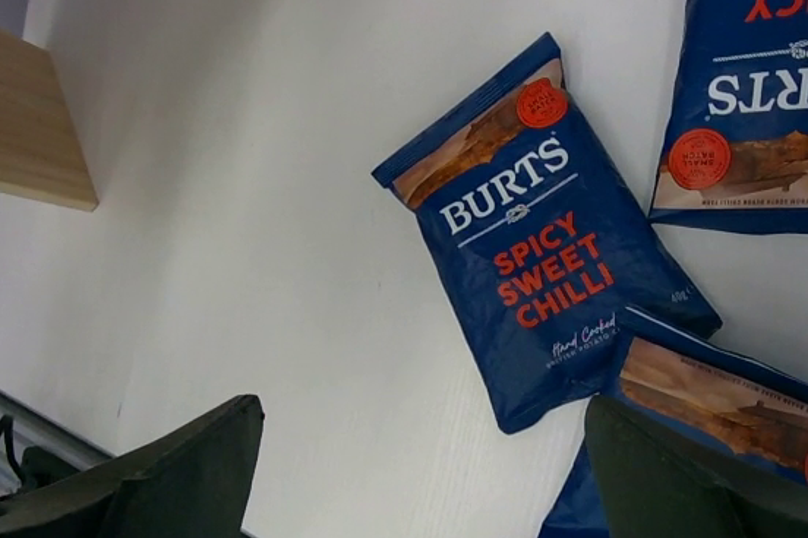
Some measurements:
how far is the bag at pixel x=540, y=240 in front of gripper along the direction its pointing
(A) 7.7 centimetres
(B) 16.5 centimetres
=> B
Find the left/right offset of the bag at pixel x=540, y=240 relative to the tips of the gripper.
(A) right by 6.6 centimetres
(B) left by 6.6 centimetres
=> A
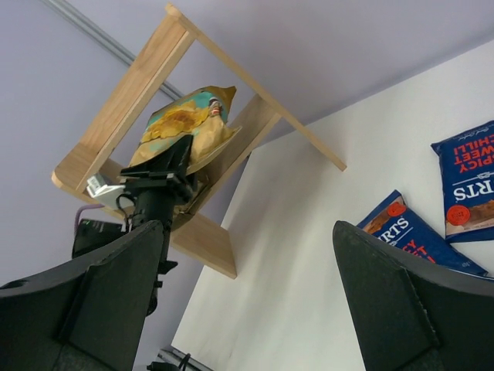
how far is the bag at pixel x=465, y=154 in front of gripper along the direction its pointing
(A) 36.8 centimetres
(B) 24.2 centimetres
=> B
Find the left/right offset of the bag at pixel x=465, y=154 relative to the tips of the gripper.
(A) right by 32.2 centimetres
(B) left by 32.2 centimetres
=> A
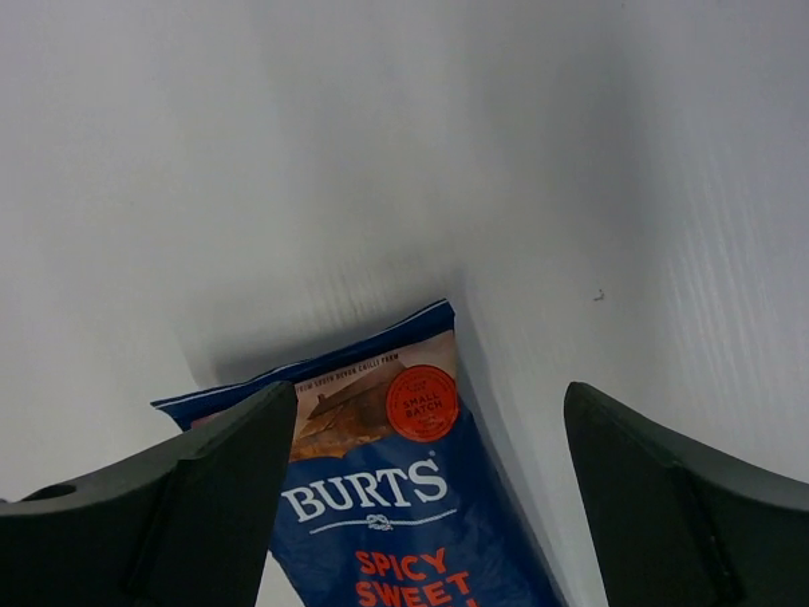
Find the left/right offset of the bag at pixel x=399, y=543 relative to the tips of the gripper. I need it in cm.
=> Left by 1.3 centimetres.
